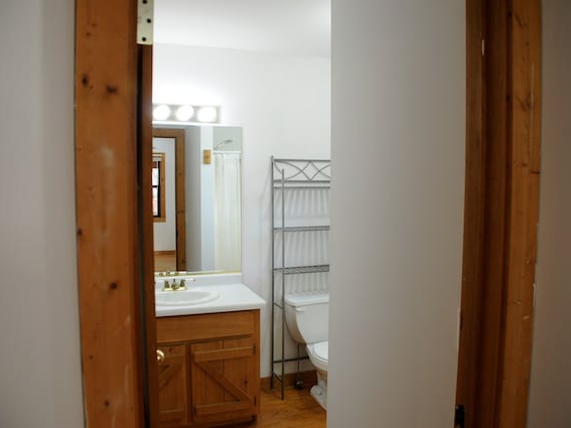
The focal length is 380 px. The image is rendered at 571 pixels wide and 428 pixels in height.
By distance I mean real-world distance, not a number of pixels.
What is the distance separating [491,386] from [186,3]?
2.25 meters

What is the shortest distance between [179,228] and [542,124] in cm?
246

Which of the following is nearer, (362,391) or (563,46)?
(563,46)

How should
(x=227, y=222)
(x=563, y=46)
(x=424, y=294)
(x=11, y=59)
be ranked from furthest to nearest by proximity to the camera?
1. (x=227, y=222)
2. (x=424, y=294)
3. (x=563, y=46)
4. (x=11, y=59)

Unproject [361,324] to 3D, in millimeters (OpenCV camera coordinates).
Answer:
(311, 456, 1569)

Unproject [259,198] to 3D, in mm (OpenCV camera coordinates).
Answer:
(-209, -121, 3058)

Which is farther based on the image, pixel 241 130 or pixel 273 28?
pixel 241 130

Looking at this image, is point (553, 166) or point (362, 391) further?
point (362, 391)

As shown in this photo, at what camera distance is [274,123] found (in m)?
3.07

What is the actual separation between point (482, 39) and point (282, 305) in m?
2.51

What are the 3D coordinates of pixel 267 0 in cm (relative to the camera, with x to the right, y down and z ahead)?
(-10, -116, 208)

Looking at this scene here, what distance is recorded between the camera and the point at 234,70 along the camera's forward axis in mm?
2950

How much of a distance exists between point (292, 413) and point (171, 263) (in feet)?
4.60

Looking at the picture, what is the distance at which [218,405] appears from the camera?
245 centimetres

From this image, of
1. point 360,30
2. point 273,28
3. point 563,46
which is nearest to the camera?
point 563,46

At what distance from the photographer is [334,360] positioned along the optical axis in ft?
5.83

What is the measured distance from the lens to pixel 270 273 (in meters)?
3.11

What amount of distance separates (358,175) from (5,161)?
3.97ft

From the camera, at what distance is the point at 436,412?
119 centimetres

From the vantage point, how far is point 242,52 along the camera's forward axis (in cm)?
296

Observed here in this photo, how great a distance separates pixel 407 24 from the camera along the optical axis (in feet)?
4.24

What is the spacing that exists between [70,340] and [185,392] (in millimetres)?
1944

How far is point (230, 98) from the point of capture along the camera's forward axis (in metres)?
2.96
